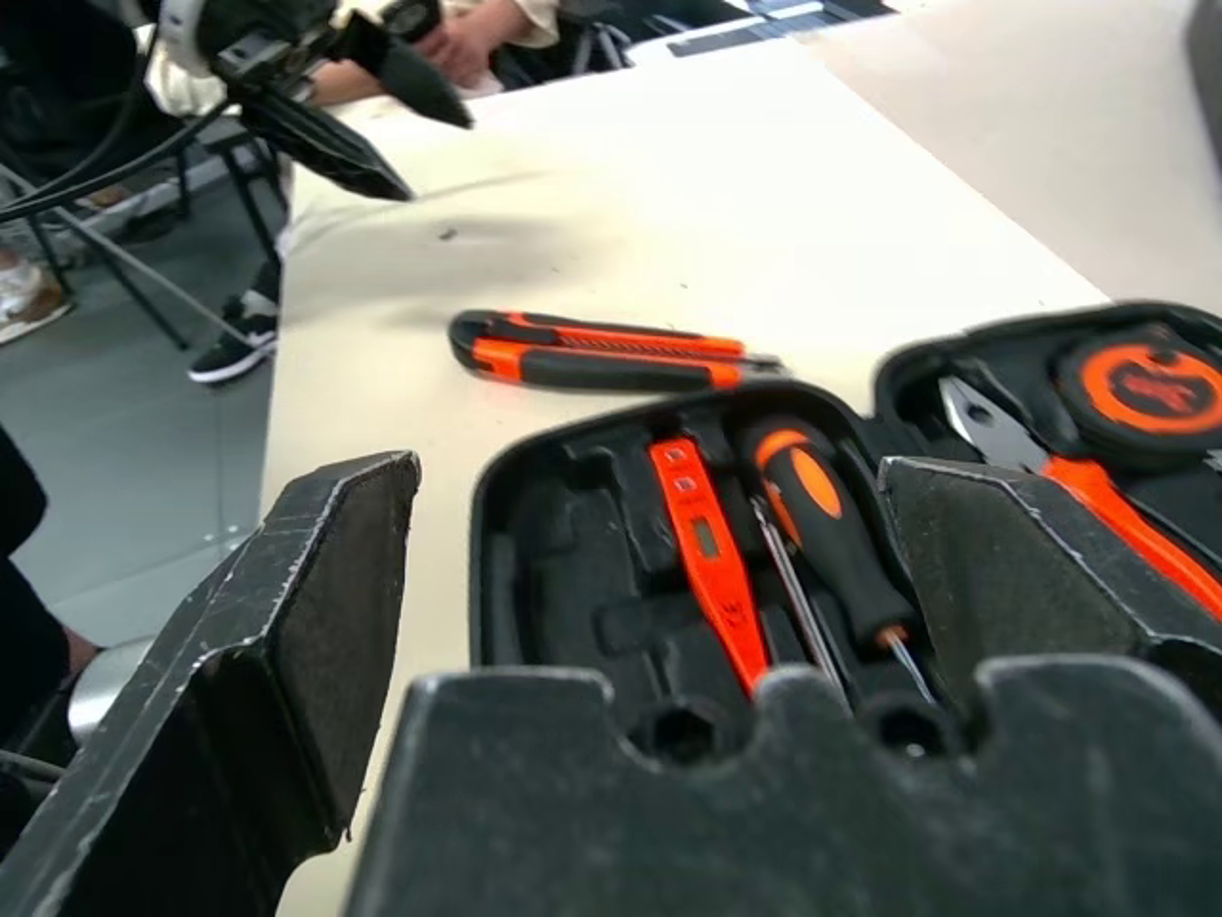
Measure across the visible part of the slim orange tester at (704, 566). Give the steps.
True size ~ 1.8 cm
Edge pixels: (685, 574), (739, 553)
Apparent size = sqrt((739 - 685)**2 + (574 - 553)**2) = 58 px
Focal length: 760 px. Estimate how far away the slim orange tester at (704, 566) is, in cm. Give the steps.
Depth = focal length * true size / apparent size = 760 * 1.8 / 58 = 23.6 cm
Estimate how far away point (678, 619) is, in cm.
24.1
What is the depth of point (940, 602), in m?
0.09
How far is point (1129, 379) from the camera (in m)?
0.26
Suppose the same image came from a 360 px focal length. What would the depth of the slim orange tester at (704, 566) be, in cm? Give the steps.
Depth = focal length * true size / apparent size = 360 * 1.8 / 58 = 11.2 cm
